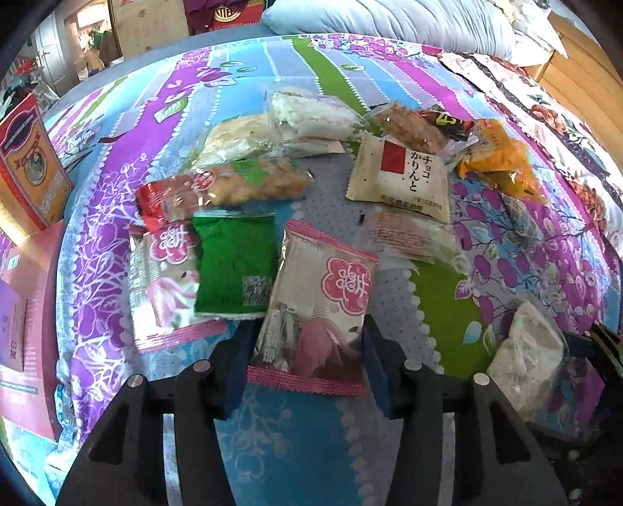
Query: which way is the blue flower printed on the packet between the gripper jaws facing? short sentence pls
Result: The flower on that packet is pink, not blue, and it faces the camera.
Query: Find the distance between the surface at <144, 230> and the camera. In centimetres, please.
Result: The camera sees the surface at <144, 230> at a depth of 12.0 centimetres.
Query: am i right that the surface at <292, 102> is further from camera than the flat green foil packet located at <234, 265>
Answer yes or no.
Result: Yes
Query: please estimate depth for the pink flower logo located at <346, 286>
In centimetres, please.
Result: Seen from the camera, the pink flower logo located at <346, 286> lies at a depth of 11.7 centimetres.
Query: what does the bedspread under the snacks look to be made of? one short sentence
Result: It looks like printed woven fabric.
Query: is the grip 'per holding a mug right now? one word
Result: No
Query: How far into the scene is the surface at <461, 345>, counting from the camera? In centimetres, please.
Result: From the lens, the surface at <461, 345> is about 11.4 centimetres away.
